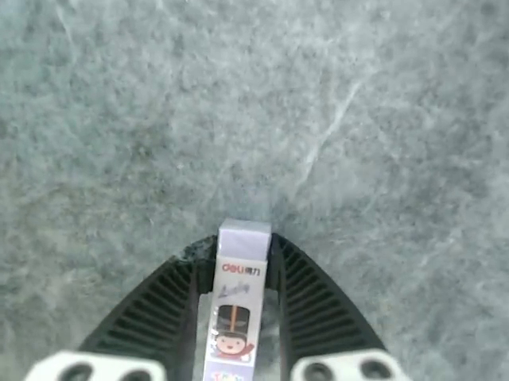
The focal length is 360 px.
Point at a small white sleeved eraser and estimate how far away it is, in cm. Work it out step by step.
Position in the image: (237, 294)
Edge pixels: (212, 299), (263, 305)
Size in the image = sqrt((263 - 212)^2 + (305 - 299)^2) = 51 px
True size: about 1.7 cm
Depth = focal length * true size / size in the image = 360 * 1.7 / 51 = 12.0 cm
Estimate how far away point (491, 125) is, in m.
0.142
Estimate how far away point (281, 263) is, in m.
0.117
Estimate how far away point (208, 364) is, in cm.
12.7
